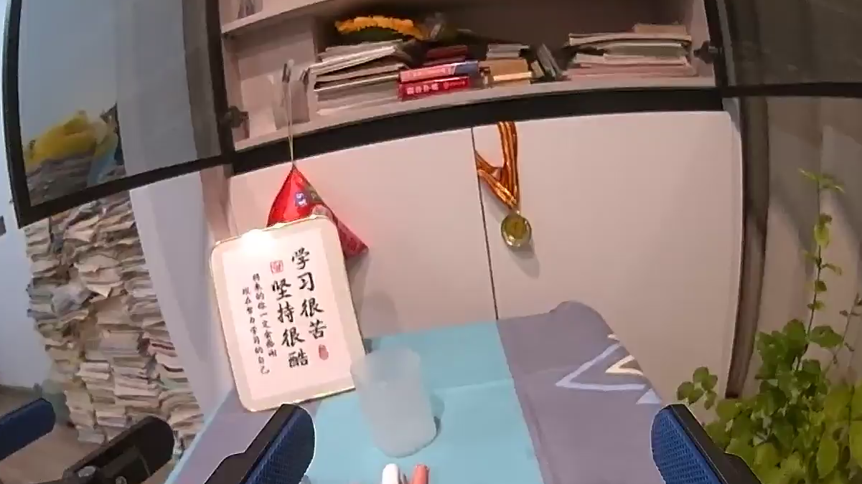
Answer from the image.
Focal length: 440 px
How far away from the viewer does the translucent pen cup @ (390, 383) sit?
around 40.5 centimetres
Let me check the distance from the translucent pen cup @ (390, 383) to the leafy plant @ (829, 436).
around 60.4 centimetres
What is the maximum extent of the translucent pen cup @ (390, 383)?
around 11.5 centimetres
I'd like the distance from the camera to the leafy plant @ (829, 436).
around 46.7 centimetres
